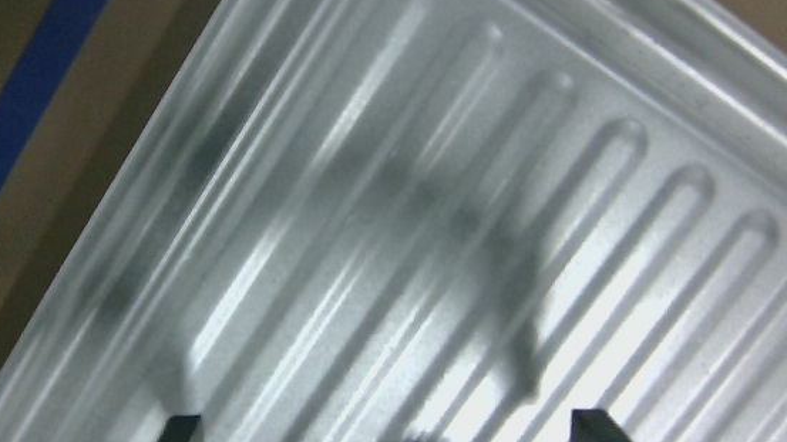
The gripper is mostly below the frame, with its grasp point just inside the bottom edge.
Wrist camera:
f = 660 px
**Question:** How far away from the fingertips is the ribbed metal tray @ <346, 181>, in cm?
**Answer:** 6.3cm.

